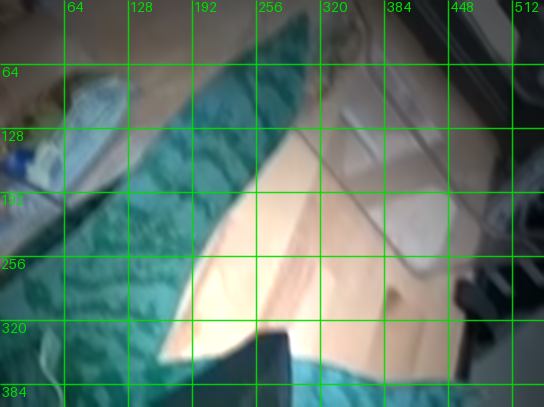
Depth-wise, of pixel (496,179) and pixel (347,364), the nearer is pixel (347,364).
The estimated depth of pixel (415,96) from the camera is 713 mm.
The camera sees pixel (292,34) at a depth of 211 mm.
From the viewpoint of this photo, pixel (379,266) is 608 mm away.
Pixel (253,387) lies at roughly 87 mm from the camera.
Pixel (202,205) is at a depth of 224 mm.
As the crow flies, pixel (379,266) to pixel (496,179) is 216 mm.
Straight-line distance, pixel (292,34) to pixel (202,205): 50 mm.
